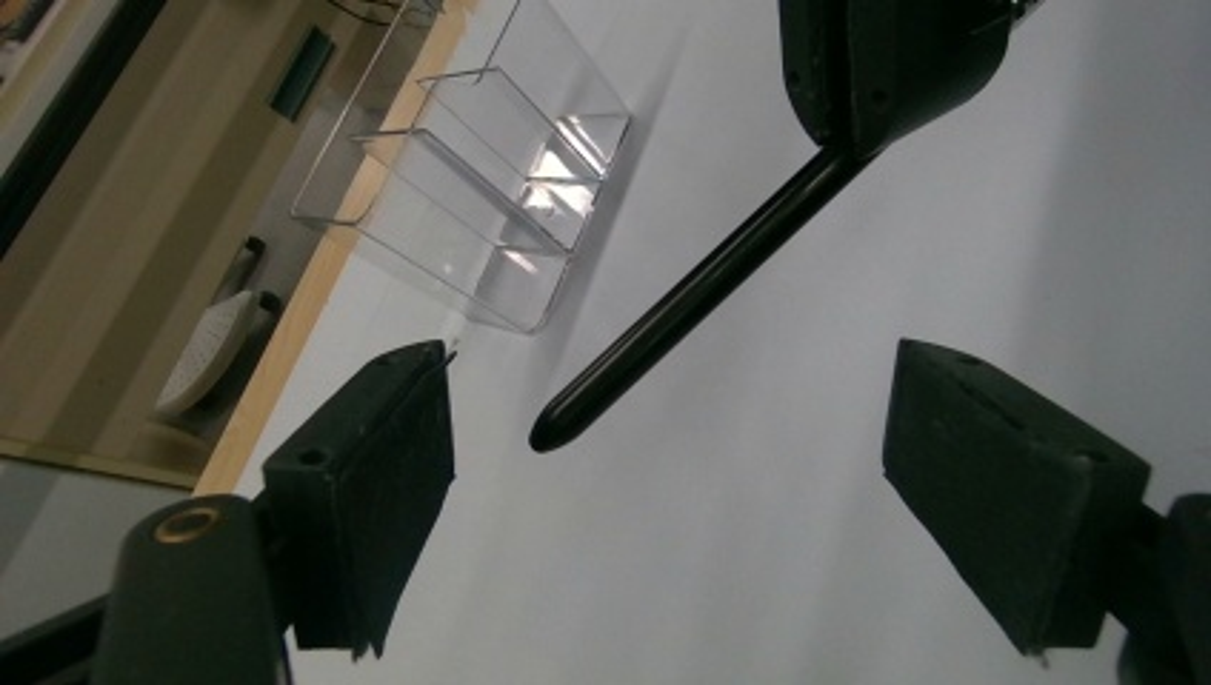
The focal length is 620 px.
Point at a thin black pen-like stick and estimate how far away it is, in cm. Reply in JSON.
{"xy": [812, 186], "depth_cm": 10.3}
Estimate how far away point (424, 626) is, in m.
0.261
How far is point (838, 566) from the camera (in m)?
0.184
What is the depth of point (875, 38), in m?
0.086
